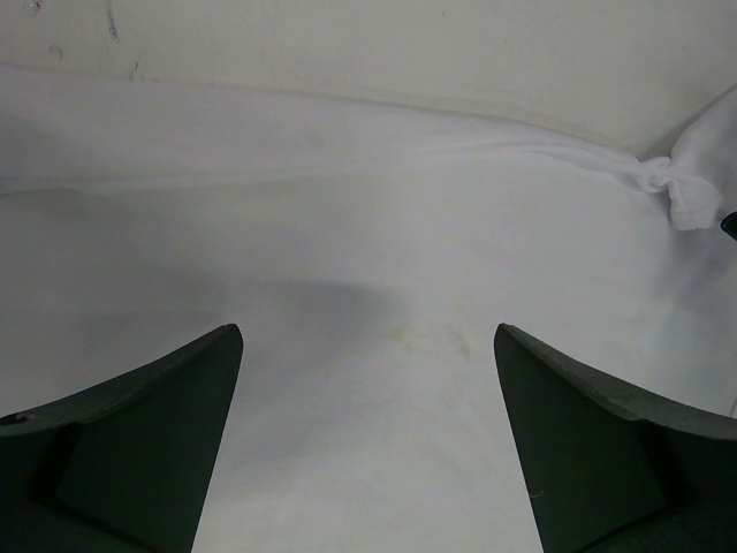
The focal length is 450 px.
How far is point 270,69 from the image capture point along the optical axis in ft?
0.540

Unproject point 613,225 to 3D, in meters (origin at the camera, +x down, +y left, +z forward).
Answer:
(-0.034, -0.139, 0.259)

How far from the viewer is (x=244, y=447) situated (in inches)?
6.59

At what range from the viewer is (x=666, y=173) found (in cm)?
28.0

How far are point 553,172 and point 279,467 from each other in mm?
193

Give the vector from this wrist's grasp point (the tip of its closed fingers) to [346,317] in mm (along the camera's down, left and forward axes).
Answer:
(-3, 9, 34)

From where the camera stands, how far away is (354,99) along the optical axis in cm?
18.1

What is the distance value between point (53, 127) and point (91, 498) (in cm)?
11.6

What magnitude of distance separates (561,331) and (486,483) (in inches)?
3.49

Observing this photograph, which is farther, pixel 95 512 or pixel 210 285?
pixel 210 285

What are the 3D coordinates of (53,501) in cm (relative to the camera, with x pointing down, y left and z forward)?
(3.1, 4.5, 6.3)

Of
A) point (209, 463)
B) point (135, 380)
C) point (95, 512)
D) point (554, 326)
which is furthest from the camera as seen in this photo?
point (554, 326)

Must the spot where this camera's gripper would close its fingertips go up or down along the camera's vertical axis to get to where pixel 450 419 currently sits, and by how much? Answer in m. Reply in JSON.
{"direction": "down", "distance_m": 0.047}

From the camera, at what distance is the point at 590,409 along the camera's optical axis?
0.085m

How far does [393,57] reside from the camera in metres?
0.188

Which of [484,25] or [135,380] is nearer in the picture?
[135,380]

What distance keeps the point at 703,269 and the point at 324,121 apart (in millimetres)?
282

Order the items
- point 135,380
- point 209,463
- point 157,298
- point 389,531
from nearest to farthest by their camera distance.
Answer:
point 135,380, point 209,463, point 157,298, point 389,531

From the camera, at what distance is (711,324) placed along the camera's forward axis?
12.35 inches

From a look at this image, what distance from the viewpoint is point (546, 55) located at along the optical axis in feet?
0.753

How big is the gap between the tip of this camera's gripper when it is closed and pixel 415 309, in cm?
5.4

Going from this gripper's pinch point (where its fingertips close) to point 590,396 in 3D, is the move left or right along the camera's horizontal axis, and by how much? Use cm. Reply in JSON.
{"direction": "right", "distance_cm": 4.4}

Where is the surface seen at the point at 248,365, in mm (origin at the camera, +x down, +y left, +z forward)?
(30, 45, 166)

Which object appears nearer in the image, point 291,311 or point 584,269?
point 291,311

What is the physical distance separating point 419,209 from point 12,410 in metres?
0.160

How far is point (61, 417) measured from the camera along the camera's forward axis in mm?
75

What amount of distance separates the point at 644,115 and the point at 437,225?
0.167 m
